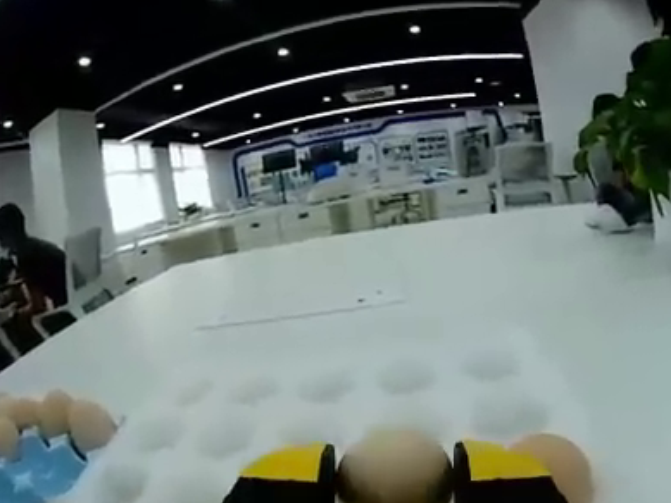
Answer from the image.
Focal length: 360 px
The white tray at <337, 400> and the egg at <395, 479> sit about 0.132 metres from each other.
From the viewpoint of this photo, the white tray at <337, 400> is 0.211 metres away.
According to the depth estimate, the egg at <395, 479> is 0.084 metres from the camera.
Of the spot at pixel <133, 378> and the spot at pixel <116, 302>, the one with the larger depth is the spot at pixel <116, 302>.
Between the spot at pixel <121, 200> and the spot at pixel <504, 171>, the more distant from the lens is the spot at pixel <121, 200>.
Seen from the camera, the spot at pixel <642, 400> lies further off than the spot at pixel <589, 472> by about 0.065 metres.
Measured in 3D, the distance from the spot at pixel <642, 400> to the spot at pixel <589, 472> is 0.122 metres.
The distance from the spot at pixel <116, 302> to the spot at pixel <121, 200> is 5.329 metres.
